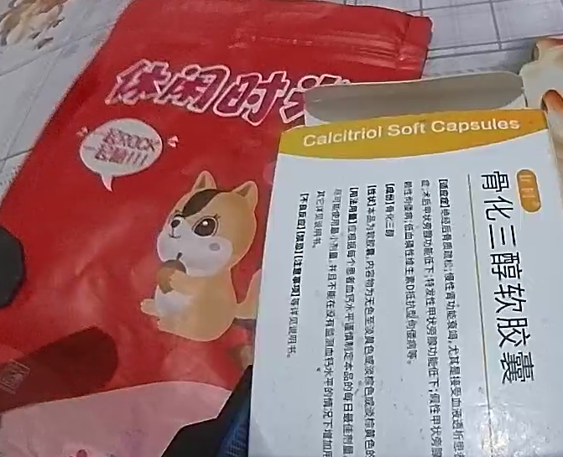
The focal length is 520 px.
Q1. Tell me the distance between the camera and point (91,12). Use inches.
A1. 13.1

Q2. Is point (539,13) less than 10 inches from the camera? Return a boolean.
A2. True

Q3. Given 15 inches, is point (266,21) nearer the camera than that? Return a boolean.
A3. True

Q4. Which sits closer to the camera, point (297,27) or point (477,186), in this frame?
A4. point (477,186)

